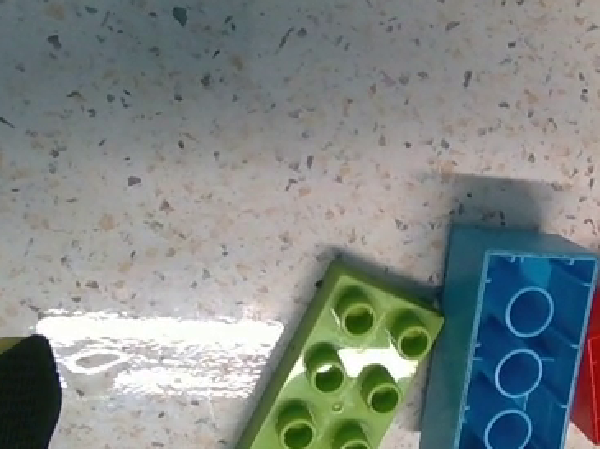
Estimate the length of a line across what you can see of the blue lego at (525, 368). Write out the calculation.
Physical size: about 3.5 cm
Edge pixels: (435, 355), (576, 376)
Size in the image = sqrt((576 - 435)^2 + (376 - 355)^2) = 143 px
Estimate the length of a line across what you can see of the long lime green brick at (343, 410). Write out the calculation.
Physical size: about 3.2 cm
Edge pixels: (275, 374), (385, 432)
Size in the image = sqrt((385 - 275)^2 + (432 - 374)^2) = 124 px
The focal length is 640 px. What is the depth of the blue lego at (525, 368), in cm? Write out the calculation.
Distance from the camera = focal length * physical size / size in the image = 640 * 3.5 / 143 = 15.7 cm
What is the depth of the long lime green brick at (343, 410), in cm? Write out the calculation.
Distance from the camera = focal length * physical size / size in the image = 640 * 3.2 / 124 = 16.5 cm
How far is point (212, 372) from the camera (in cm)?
16.1
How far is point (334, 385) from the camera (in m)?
0.16
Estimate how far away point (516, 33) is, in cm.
16.8
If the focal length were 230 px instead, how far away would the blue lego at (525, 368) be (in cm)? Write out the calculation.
Distance from the camera = focal length * physical size / size in the image = 230 * 3.5 / 143 = 5.6 cm
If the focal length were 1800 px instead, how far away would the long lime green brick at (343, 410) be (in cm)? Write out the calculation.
Distance from the camera = focal length * physical size / size in the image = 1800 * 3.2 / 124 = 46.5 cm
